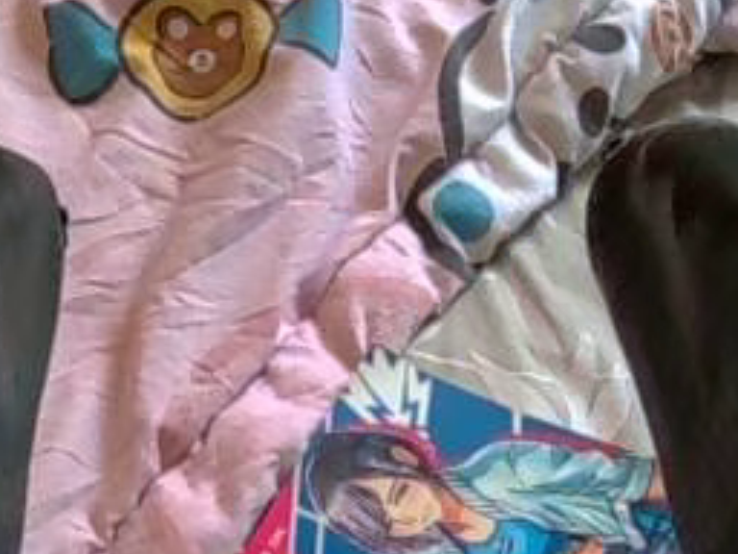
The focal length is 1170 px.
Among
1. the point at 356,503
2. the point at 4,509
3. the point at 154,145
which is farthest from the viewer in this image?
the point at 154,145

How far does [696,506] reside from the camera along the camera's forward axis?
0.269ft

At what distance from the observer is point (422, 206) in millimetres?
515

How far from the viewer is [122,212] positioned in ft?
1.609

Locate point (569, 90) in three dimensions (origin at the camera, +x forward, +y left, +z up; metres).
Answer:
(0.542, -0.090, 0.084)

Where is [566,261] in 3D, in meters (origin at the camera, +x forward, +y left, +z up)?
(0.525, -0.087, 0.006)

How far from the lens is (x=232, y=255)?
0.477 metres

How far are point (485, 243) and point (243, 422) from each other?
14.4cm

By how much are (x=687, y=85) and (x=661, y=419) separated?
54.3 cm

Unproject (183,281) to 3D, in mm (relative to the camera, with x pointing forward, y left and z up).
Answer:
(468, 76, -3)

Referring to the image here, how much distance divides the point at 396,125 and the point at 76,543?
0.761 ft

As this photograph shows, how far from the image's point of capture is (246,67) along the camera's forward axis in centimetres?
51.9

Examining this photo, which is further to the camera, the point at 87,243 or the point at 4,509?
the point at 87,243

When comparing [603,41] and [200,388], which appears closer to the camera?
[200,388]

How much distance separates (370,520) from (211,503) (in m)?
0.058

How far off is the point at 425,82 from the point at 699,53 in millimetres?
142

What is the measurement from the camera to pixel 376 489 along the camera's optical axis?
0.427 meters

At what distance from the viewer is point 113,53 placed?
1.749 ft

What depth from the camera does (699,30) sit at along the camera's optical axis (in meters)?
0.567

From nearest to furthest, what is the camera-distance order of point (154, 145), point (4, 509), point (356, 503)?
1. point (4, 509)
2. point (356, 503)
3. point (154, 145)

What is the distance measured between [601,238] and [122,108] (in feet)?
1.457

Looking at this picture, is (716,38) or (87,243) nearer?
(87,243)

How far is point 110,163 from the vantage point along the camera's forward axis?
504mm
